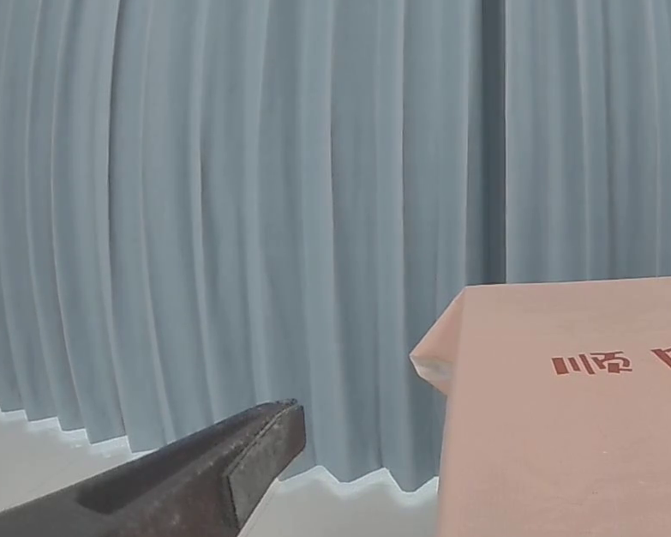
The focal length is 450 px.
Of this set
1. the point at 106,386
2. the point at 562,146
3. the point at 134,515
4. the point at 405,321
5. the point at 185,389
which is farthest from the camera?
the point at 106,386

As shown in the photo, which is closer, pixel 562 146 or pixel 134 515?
pixel 134 515

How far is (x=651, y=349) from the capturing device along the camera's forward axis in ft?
1.11

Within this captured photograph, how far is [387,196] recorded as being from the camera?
1.17 m

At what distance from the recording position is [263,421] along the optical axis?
4.06 inches

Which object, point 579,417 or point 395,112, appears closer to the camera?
point 579,417

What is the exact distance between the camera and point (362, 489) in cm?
130.1

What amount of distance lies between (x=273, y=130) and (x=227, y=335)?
619mm

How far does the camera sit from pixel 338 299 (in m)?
1.28

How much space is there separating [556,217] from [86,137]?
1505mm

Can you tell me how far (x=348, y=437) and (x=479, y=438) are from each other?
1.12 meters

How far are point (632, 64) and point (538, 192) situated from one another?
45.2cm

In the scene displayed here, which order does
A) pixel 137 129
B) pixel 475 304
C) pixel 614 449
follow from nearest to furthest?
pixel 614 449
pixel 475 304
pixel 137 129

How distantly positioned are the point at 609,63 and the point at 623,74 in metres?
0.05

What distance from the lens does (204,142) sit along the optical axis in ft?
4.38

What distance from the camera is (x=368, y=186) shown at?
120.2cm

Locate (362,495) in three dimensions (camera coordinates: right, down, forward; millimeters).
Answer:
(47, 652, 1270)

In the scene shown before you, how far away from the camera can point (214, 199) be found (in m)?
1.35

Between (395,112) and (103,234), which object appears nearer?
(395,112)

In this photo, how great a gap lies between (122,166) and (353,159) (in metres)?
0.78

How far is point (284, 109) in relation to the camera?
1.25 m

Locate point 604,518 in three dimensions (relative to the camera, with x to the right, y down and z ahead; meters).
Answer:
(0.113, 0.123, 0.172)

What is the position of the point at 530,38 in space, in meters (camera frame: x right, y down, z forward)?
(0.479, -0.598, 0.983)
